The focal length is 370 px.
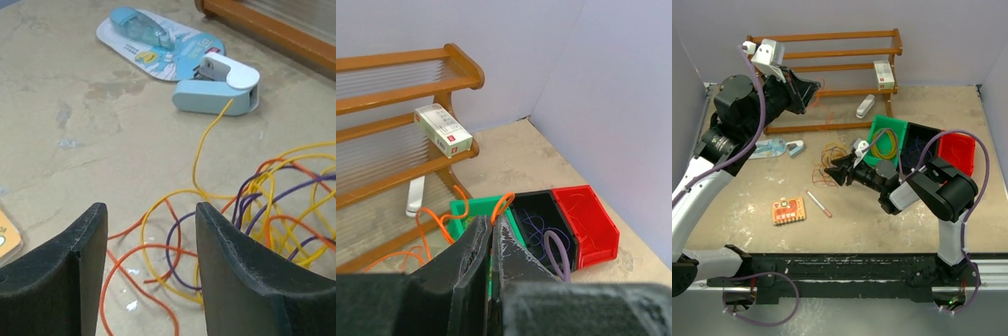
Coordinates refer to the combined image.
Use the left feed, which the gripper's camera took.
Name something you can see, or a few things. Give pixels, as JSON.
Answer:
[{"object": "cables", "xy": [304, 207]}]

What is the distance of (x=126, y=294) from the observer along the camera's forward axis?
0.732 ft

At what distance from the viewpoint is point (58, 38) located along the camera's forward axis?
432mm

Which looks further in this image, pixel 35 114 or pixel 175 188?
pixel 35 114

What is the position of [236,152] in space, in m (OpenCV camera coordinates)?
(0.051, -0.011, 0.279)

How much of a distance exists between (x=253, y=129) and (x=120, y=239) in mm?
133

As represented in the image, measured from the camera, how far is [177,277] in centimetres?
22.2

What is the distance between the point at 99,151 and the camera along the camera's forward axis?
0.304m

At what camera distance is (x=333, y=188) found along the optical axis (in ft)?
0.809

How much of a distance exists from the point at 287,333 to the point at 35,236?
0.237 m

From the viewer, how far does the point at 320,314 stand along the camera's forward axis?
45 millimetres

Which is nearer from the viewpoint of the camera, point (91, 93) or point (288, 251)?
point (288, 251)

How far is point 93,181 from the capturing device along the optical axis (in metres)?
0.284

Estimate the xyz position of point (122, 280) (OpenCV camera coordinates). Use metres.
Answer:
(-0.029, 0.070, 0.229)

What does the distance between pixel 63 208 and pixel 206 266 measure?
0.178 m

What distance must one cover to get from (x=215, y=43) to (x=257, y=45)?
0.041 metres

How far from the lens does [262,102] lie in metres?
0.308

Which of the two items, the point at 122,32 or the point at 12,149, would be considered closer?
the point at 12,149
